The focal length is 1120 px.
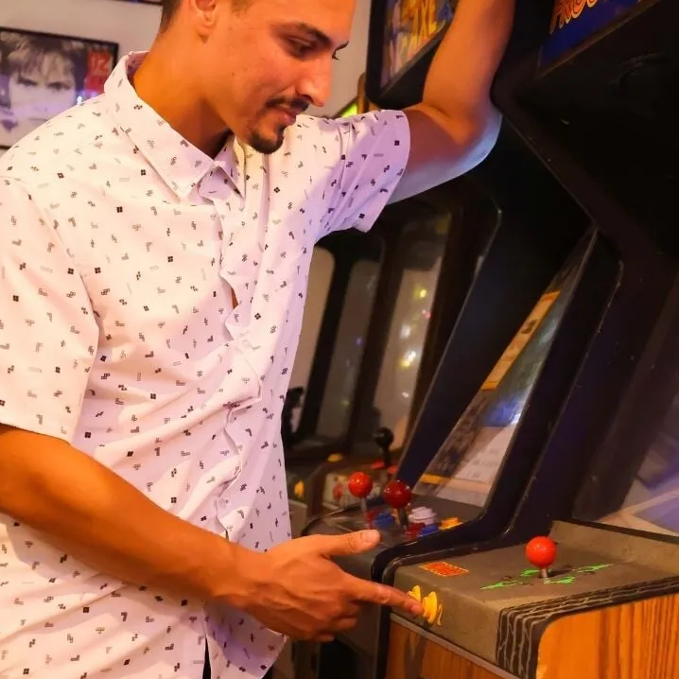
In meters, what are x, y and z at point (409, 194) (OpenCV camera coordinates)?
(0.11, -0.22, 1.70)

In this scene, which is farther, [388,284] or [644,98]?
[388,284]

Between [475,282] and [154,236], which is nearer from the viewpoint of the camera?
[154,236]

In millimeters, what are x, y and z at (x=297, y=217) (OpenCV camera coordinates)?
(-56, -164, 1501)

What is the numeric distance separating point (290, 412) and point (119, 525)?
1.98 meters

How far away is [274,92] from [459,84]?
0.29m

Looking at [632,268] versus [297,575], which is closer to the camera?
[297,575]

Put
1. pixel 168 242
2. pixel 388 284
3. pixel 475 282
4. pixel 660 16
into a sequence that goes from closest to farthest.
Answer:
pixel 660 16 < pixel 168 242 < pixel 475 282 < pixel 388 284

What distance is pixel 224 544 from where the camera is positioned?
1.26 meters

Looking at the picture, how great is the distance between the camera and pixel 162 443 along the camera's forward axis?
1321 mm

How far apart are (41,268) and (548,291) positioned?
0.84 m

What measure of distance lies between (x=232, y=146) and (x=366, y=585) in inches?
23.6

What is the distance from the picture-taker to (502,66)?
1.49 meters

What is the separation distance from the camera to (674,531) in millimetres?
1244

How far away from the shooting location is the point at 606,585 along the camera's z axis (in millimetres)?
1141

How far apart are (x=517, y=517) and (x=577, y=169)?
1.55 feet

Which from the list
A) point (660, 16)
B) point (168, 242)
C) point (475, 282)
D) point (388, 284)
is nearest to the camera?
point (660, 16)

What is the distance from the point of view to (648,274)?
1516mm

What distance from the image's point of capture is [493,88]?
1496mm

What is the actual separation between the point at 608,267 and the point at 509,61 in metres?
0.31

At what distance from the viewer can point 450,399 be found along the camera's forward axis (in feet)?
5.91

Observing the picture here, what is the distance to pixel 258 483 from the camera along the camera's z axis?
1.44 meters

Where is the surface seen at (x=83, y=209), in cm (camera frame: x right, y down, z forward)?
(-29, -15, 128)
